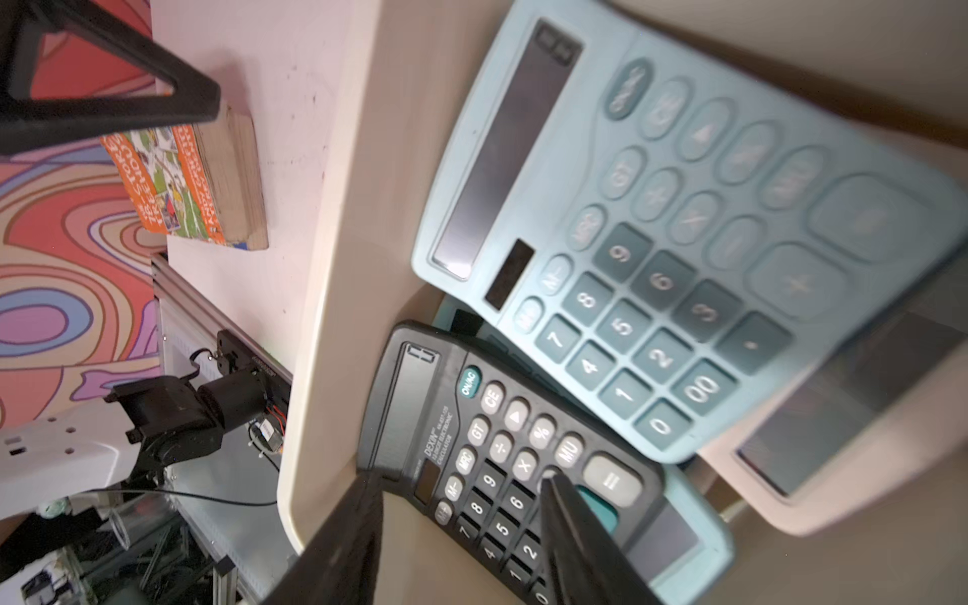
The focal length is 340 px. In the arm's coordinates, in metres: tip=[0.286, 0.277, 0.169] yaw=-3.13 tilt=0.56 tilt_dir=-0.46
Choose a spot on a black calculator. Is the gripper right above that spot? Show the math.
Black calculator: pixel (502, 460)
Going straight down, the gripper lands at: (554, 376)
Error right in the picture ≈ -0.022 m
Error up in the picture ≈ -0.045 m
Picture right, in the arm's axes = (cos(yaw), sin(yaw)) = (cos(-3.13), sin(-3.13)) = (-1.000, -0.012)
Picture up, in the arm's axes = (-sin(yaw), cos(yaw)) = (0.012, -1.000)
Move = error right * picture right + error up * picture up = -0.022 * (-1.000, -0.012) + (-0.045) * (0.012, -1.000) = (0.021, 0.045) m
Target = tip + move = (0.286, 0.277) + (0.021, 0.045) = (0.307, 0.322) m
Length of the move = sqrt(0.021^2 + 0.045^2) = 0.050 m
Lined up (within 0.02 m)? 0.050 >= 0.02, so no
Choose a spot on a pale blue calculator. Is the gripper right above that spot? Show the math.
Pale blue calculator: pixel (655, 235)
Going straight down, the gripper lands at: (554, 376)
Error right in the picture ≈ 0.038 m
Error up in the picture ≈ 0.066 m
Picture right, in the arm's axes = (cos(yaw), sin(yaw)) = (cos(-3.13), sin(-3.13)) = (-1.000, -0.012)
Picture up, in the arm's axes = (-sin(yaw), cos(yaw)) = (0.012, -1.000)
Move = error right * picture right + error up * picture up = 0.038 * (-1.000, -0.012) + 0.066 * (0.012, -1.000) = (-0.037, -0.066) m
Target = tip + move = (0.286, 0.277) + (-0.037, -0.066) = (0.249, 0.211) m
Length of the move = sqrt((-0.037)^2 + (-0.066)^2) = 0.076 m
Lined up (within 0.02 m)? 0.076 >= 0.02, so no
